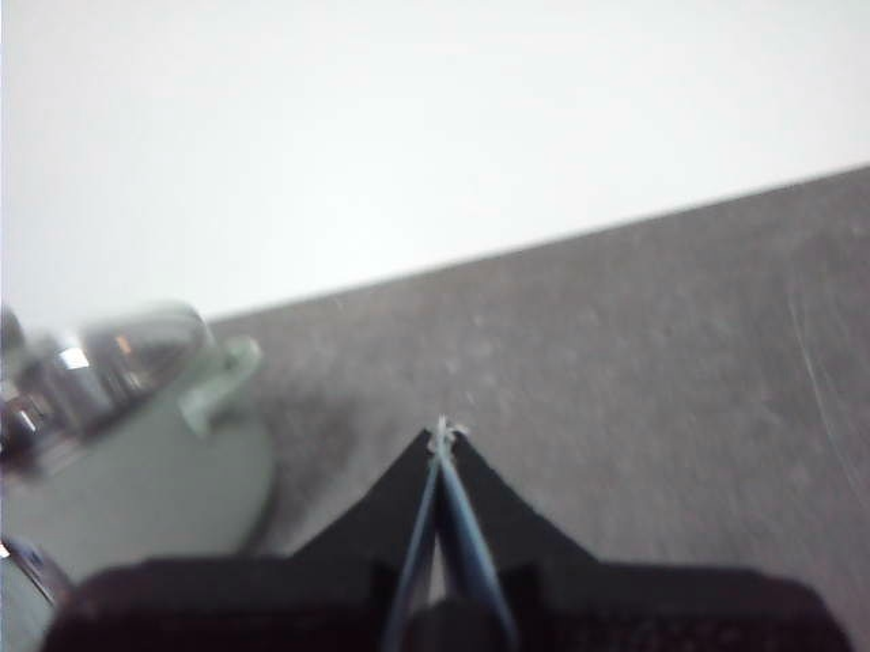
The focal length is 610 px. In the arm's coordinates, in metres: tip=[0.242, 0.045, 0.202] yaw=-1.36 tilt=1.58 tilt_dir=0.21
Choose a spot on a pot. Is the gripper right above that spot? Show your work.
Pot: at (128, 448)
Going straight down, the gripper lands: below the picture
Error right in the picture ≈ -0.190 m
Error up in the picture ≈ 0.167 m
Picture right, in the arm's axes = (cos(yaw), sin(yaw)) = (cos(-1.36), sin(-1.36)) = (0.209, -0.978)
Picture up, in the arm's axes = (-sin(yaw), cos(yaw)) = (0.978, 0.209)
Move = error right × picture right + error up × picture up = -0.190 × (0.209, -0.978) + 0.167 × (0.978, 0.209) = (0.124, 0.221) m
New position = tip + move = (0.242, 0.045) + (0.124, 0.221) = (0.366, 0.266) m
Distance to move = √(0.124² + 0.221²) = 0.253 m
Lined up (within 0.02 m)? 0.253 ≥ 0.02, so no
